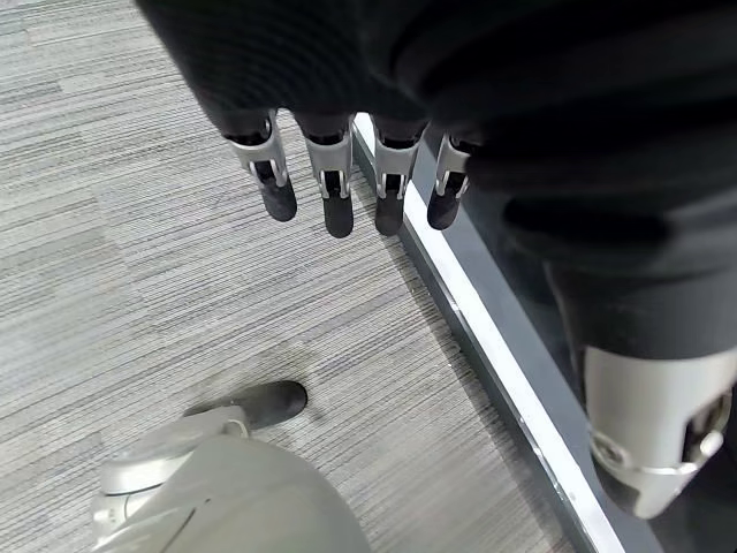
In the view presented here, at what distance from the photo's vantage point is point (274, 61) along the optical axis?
6.7cm

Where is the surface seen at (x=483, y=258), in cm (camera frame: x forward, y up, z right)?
(55.0, 5.9, 16.2)

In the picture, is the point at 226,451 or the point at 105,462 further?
the point at 105,462

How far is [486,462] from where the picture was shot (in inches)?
23.55

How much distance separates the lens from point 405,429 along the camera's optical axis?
581 millimetres

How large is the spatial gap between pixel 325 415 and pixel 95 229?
438 mm

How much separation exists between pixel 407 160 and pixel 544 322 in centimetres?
47.5

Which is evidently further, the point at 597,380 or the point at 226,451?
the point at 226,451

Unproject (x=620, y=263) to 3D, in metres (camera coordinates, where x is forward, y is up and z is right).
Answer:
(0.056, 0.005, 0.038)

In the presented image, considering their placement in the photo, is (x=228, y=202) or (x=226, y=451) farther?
(x=228, y=202)

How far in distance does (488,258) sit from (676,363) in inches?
20.06

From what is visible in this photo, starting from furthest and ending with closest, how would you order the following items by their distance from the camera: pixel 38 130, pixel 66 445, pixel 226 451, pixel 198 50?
pixel 38 130 > pixel 66 445 > pixel 226 451 > pixel 198 50

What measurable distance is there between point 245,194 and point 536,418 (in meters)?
0.568

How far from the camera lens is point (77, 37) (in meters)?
0.590

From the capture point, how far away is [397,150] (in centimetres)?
14.2

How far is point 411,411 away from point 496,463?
0.553ft

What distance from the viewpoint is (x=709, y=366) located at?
6.1 centimetres

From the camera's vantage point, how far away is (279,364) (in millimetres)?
556

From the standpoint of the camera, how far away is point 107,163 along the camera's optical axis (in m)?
0.558

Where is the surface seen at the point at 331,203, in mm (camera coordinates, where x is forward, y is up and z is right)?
(174, 45, -22)

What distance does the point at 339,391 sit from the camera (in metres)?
0.570

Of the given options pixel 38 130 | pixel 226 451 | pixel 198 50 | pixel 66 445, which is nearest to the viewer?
pixel 198 50

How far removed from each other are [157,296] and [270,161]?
49.2 cm
